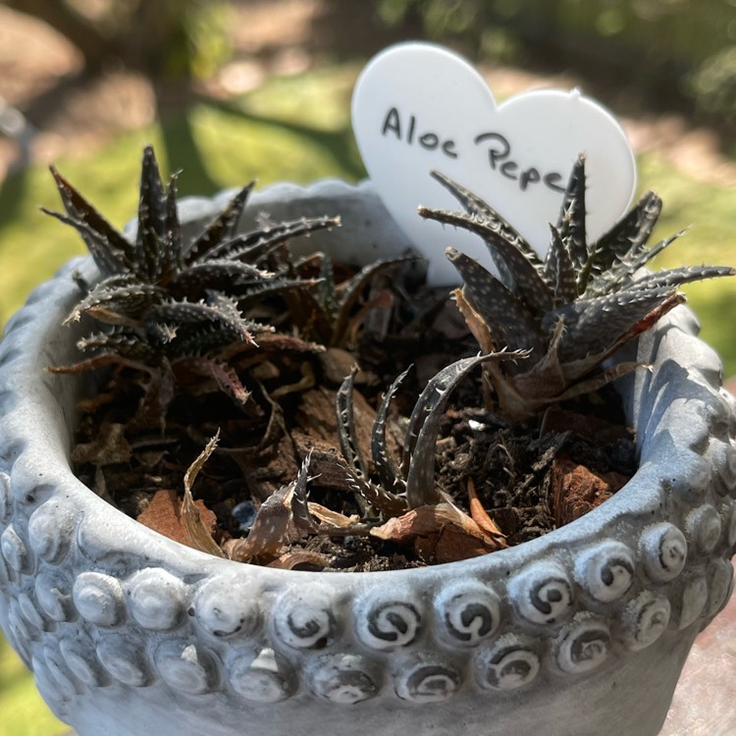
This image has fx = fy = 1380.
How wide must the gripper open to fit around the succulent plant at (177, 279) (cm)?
Approximately 4.6 centimetres

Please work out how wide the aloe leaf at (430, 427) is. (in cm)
Approximately 0.5 centimetres

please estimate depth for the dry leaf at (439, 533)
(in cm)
Approximately 23.1 centimetres

